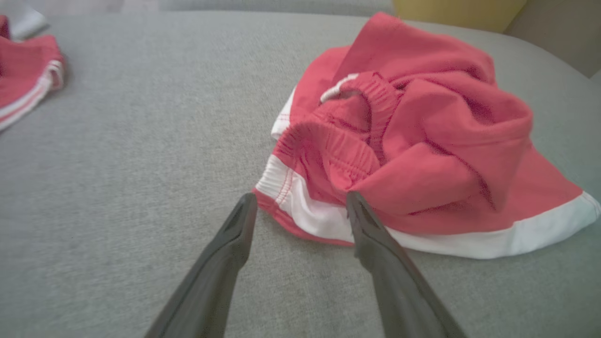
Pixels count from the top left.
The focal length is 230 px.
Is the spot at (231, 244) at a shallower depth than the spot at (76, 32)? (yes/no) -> Yes
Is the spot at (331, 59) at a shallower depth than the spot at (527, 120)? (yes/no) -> No
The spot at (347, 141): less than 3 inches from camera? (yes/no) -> No
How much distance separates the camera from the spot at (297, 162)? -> 5.2 inches
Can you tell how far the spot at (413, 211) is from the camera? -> 5.0 inches
